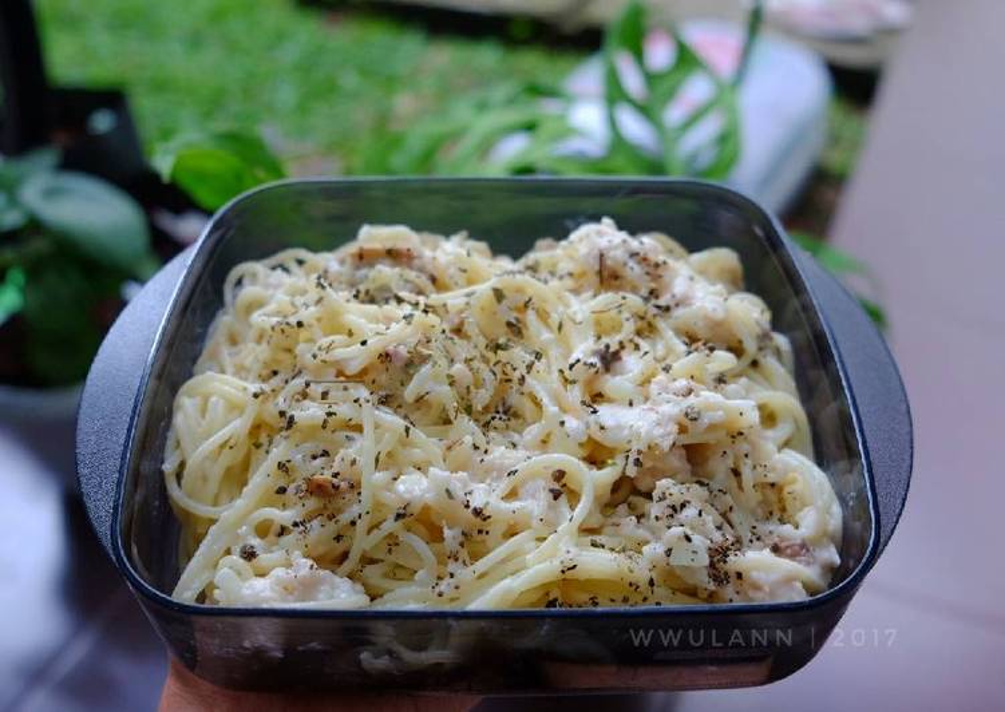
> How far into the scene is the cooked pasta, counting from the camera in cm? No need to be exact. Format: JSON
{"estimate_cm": 42}
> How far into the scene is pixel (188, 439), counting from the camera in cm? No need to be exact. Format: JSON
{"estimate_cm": 42}
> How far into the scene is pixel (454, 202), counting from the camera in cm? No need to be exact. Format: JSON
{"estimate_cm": 47}
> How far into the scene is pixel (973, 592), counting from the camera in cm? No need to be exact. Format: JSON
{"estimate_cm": 50}
